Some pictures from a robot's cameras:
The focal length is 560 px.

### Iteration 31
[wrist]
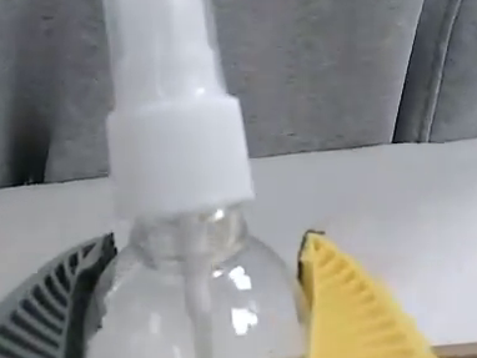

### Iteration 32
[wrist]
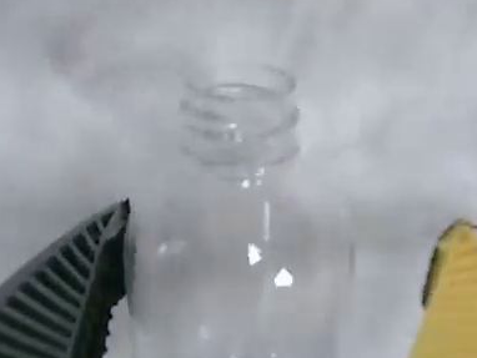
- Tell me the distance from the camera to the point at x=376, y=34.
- 12.2 cm
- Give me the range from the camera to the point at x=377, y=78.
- 12.6 cm
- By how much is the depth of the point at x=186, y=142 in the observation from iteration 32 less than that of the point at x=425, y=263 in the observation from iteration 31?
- 17.5 cm
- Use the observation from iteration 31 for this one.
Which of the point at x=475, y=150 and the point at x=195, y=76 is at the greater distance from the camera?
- the point at x=475, y=150
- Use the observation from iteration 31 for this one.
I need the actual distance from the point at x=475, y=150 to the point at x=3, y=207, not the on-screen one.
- 29.4 cm
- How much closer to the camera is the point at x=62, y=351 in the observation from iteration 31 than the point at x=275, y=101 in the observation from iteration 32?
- 3.5 cm
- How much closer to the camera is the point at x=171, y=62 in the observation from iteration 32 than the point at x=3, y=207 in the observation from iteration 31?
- 18.0 cm
